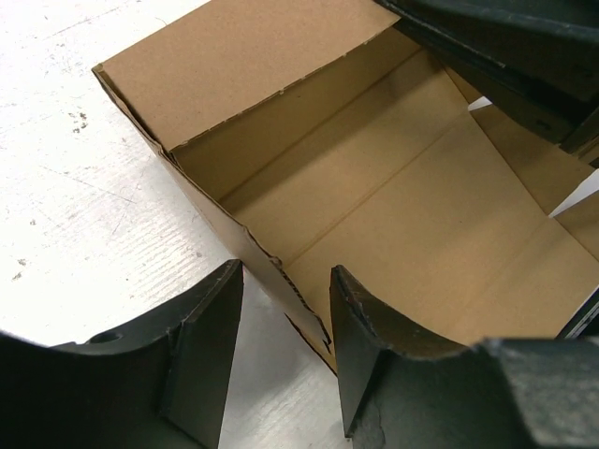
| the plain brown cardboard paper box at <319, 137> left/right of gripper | right |
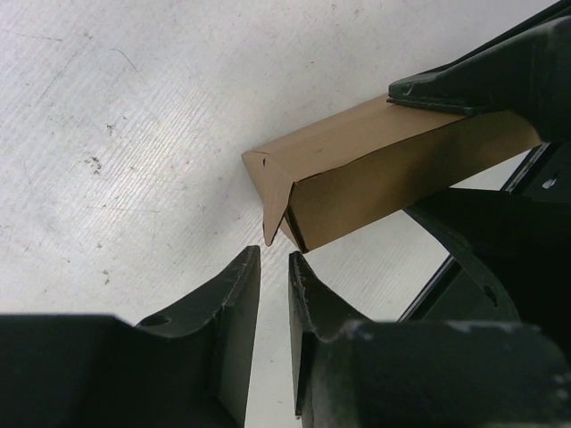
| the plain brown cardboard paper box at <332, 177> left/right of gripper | right |
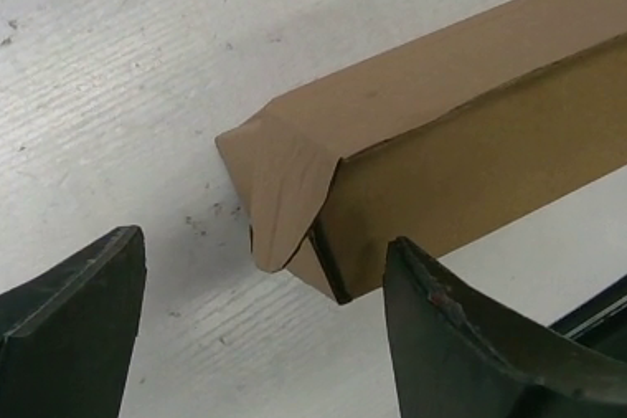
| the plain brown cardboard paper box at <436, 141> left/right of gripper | right |
